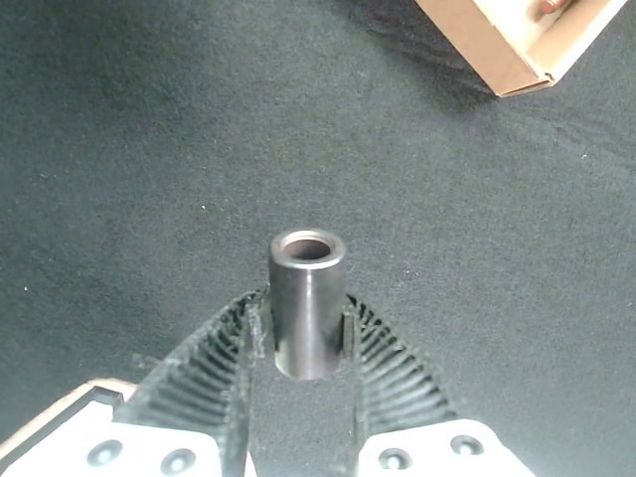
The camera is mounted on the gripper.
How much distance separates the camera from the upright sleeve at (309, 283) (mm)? 113 mm.
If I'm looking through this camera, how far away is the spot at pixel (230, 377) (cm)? 9.6 cm.
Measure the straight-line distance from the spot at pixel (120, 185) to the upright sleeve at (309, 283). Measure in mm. 136 mm.
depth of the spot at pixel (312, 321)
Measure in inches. 4.6 in.
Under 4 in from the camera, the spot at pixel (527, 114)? Nope.
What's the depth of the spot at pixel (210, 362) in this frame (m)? 0.098 m.
